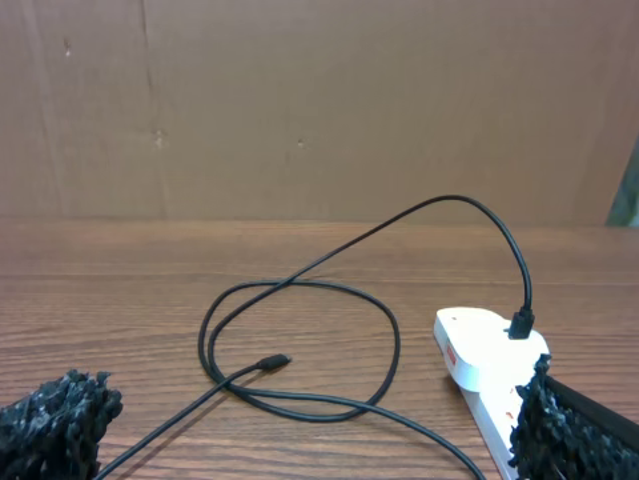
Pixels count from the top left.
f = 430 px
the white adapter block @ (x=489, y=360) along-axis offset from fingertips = 16.5 centimeters
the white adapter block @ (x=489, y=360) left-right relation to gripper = right
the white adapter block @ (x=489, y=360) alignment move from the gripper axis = 11.9 centimeters to the right; 13.0 centimeters down
